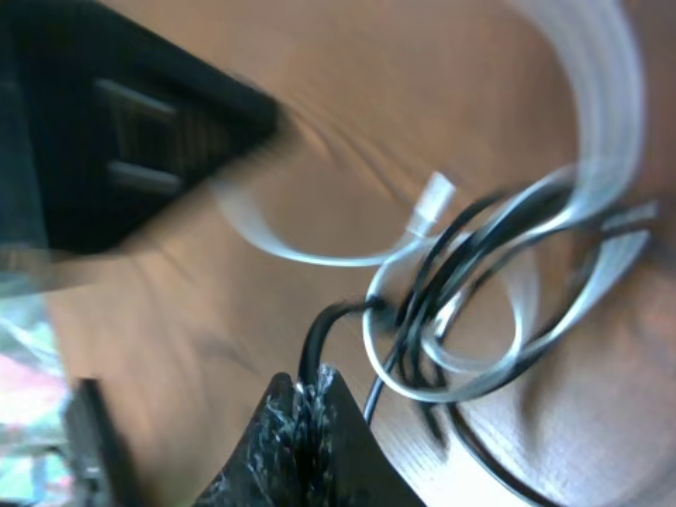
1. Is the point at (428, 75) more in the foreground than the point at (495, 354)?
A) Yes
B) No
B
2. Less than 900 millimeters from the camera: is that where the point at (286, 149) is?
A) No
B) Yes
B
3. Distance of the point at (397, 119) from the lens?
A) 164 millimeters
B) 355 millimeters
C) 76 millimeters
B
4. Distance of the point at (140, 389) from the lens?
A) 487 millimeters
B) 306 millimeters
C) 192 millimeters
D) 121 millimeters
A
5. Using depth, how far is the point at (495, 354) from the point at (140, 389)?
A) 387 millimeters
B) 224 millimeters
A
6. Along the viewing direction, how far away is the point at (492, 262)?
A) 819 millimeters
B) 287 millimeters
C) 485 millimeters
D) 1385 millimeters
B
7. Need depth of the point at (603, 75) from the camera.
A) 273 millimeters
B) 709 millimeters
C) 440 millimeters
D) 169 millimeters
A
